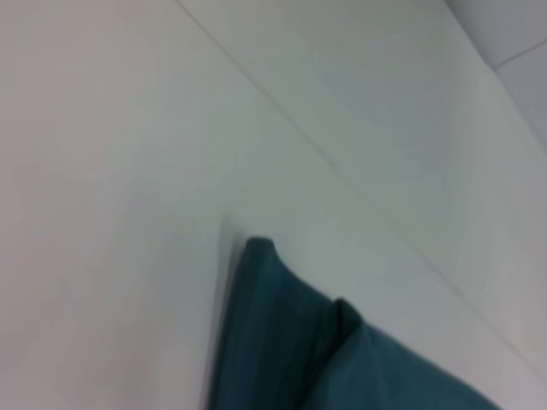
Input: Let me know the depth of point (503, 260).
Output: Somewhere near 60.3 centimetres.
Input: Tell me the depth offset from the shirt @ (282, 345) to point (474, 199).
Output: Looks like 34.1 centimetres.
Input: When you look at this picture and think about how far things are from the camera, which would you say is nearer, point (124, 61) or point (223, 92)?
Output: Point (124, 61) sits closer.
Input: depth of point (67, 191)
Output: About 21.0 centimetres from the camera.
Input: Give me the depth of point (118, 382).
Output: Its depth is about 19.7 centimetres.
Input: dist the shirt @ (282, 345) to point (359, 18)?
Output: About 38.1 centimetres, straight-line.
